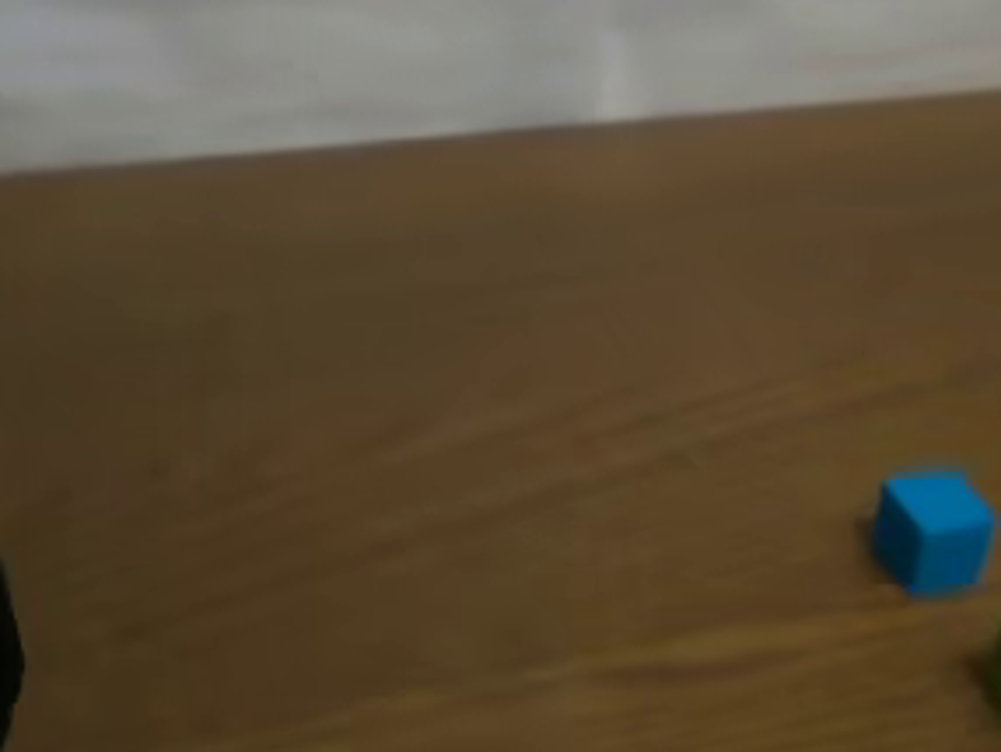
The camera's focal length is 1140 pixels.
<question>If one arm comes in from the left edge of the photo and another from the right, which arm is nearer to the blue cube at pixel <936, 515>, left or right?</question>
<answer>Right</answer>
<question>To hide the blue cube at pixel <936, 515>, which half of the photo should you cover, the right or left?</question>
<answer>Right</answer>
